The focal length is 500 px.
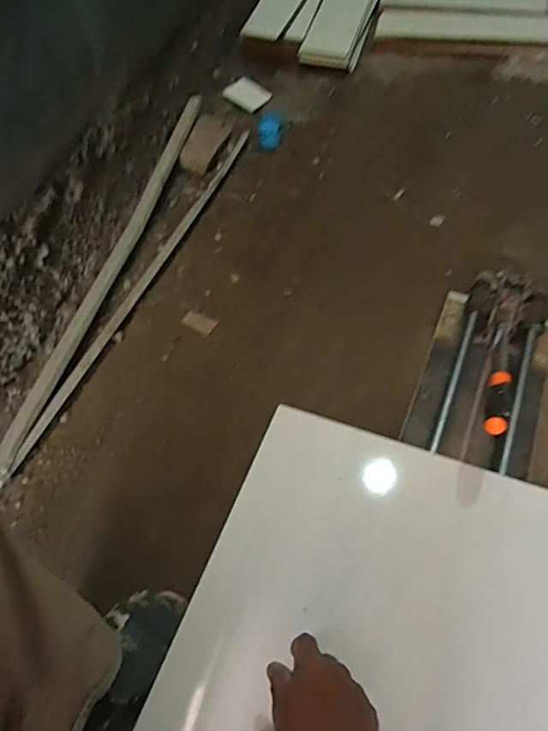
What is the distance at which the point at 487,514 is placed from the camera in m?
0.646

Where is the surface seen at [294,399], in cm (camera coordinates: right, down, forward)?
(3.8, 6.1, 89.5)

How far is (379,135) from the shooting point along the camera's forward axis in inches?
54.64

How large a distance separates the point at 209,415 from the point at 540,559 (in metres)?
0.544

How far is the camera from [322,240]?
115.8 centimetres

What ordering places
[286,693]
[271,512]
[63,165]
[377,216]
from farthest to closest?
[377,216]
[63,165]
[271,512]
[286,693]

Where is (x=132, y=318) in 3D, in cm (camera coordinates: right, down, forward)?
(-29.3, -9.6, 102.9)

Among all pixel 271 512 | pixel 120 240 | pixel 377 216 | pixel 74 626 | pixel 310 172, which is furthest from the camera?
pixel 310 172

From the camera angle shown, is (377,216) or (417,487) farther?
(377,216)

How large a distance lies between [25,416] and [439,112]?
133.3 cm

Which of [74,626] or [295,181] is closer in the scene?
[74,626]

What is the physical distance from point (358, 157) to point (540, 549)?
1.074 m

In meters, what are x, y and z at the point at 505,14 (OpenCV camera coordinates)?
(0.788, -1.192, 1.694)

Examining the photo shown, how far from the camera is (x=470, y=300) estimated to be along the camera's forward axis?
2.936 ft

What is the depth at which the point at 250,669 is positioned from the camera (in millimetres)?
575

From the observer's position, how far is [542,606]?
58.4cm

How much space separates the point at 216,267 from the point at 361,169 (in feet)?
1.662

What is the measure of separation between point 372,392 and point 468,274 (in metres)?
0.372

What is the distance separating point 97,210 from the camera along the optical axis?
41.66 inches

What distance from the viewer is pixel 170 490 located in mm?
810

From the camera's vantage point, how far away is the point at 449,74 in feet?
5.054

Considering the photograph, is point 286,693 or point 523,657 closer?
point 286,693

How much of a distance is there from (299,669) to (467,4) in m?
2.105
